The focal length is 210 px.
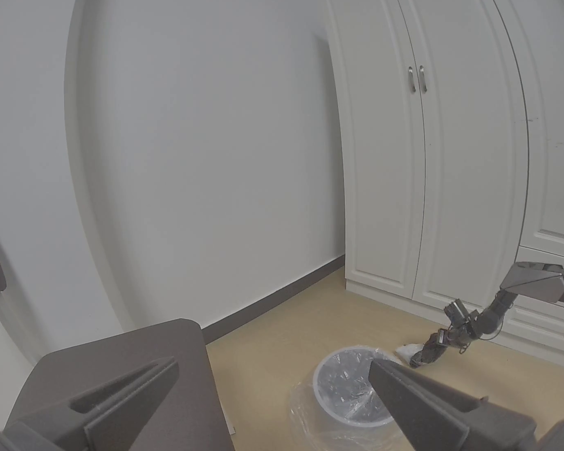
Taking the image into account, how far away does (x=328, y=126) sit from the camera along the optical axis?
125.4 cm

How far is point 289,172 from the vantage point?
1081 mm

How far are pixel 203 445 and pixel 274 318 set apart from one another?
919 mm

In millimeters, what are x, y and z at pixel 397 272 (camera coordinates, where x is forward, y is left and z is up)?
(940, -565, -212)

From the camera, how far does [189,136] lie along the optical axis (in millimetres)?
730

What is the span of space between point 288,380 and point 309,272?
70.5 centimetres

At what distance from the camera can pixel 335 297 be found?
1.16m

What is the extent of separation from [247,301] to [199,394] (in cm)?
80.3

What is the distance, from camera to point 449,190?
0.71 m

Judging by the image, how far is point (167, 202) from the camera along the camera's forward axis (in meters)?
0.70

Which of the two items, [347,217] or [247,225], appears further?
[347,217]

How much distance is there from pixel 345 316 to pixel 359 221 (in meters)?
0.49

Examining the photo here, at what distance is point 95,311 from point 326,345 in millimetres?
827

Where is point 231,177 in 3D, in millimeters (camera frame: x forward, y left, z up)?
(870, 207, 203)

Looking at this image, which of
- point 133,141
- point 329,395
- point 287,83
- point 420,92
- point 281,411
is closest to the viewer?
point 329,395

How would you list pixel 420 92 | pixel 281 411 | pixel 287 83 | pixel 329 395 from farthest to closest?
1. pixel 287 83
2. pixel 420 92
3. pixel 281 411
4. pixel 329 395

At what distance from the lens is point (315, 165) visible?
1203 mm

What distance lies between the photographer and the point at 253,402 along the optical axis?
54.9 cm

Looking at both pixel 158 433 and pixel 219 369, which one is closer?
pixel 158 433

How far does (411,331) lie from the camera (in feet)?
2.63

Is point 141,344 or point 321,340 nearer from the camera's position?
point 141,344

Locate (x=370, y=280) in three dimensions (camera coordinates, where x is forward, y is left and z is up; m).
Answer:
(1.069, -0.479, -0.283)

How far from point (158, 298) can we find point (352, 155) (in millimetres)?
1061
